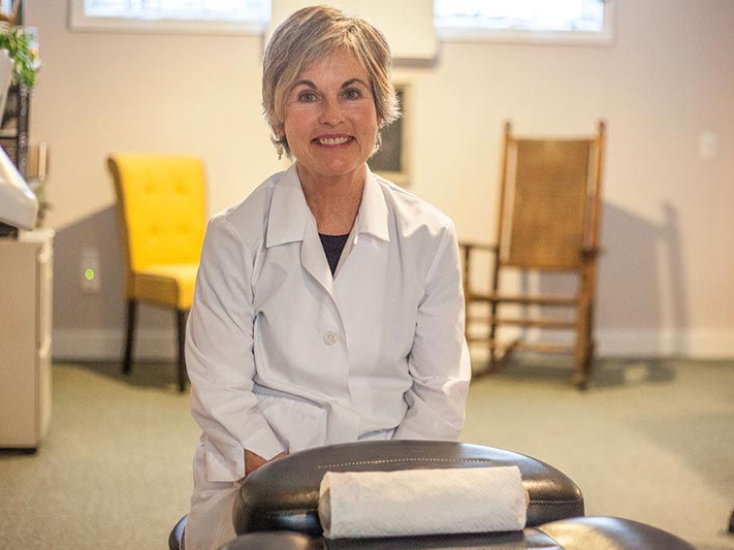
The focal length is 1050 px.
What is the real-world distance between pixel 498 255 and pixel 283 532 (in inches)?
149

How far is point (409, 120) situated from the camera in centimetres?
508

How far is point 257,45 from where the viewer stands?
16.4 feet

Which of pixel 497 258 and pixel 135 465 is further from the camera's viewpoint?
pixel 497 258

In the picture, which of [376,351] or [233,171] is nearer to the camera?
[376,351]

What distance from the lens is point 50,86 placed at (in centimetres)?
492

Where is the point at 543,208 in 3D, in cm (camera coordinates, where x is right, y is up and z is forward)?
(81, 30, 481)

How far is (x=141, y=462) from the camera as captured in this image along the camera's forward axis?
3.29 meters

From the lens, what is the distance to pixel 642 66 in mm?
5149

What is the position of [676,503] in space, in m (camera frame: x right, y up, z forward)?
(0.87, -0.64, 2.93)

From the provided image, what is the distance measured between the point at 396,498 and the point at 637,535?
26cm

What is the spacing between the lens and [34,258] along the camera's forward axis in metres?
3.20

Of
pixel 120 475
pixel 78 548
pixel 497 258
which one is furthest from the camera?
pixel 497 258

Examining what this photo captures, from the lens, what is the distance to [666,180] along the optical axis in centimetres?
521

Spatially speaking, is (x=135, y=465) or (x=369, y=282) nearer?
(x=369, y=282)

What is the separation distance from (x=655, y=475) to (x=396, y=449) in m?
2.16

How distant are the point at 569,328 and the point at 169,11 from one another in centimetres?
239

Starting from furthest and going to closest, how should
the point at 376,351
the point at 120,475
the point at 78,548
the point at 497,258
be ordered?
the point at 497,258
the point at 120,475
the point at 78,548
the point at 376,351

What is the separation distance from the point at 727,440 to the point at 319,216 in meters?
2.46

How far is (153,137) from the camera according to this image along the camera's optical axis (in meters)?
4.98

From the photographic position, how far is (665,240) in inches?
207

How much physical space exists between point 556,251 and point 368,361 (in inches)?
129

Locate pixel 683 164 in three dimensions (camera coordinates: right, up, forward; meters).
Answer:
(1.58, 0.55, 5.22)
